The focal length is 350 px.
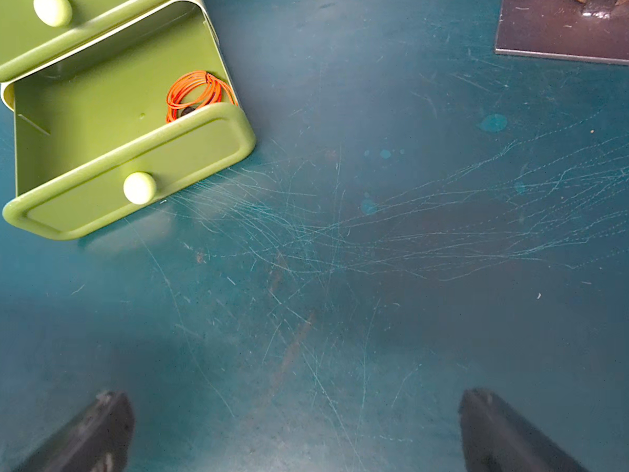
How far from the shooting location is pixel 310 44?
13.89 inches

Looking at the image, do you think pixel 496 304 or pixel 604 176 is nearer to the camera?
pixel 496 304

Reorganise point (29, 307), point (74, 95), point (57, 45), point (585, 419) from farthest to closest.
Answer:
1. point (74, 95)
2. point (29, 307)
3. point (57, 45)
4. point (585, 419)

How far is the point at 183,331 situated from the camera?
27.2cm

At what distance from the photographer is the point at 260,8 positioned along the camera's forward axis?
1.252 feet

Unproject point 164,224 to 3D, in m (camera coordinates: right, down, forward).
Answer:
(-0.135, -0.011, 0.305)

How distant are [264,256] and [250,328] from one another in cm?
5.3

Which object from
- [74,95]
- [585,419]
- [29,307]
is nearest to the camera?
[585,419]

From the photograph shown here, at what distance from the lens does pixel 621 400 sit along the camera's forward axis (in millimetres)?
229

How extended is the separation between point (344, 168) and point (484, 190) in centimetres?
10.8

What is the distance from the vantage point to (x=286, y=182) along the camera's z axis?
0.997 feet

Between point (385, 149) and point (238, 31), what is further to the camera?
point (238, 31)

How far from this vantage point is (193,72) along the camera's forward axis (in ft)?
1.135

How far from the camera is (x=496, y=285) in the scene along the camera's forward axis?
0.845ft

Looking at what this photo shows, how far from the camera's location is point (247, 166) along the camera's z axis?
0.314 meters

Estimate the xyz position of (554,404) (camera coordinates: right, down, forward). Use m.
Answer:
(0.144, 0.095, 0.232)

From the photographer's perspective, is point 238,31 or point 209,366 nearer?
point 209,366

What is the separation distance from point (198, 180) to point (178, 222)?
0.039 meters

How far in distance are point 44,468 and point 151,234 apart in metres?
0.262

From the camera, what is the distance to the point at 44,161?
12.44 inches

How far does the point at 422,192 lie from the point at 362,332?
0.370 ft

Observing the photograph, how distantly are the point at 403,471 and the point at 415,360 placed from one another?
62 millimetres

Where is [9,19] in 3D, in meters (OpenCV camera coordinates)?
(-0.232, -0.153, 0.242)
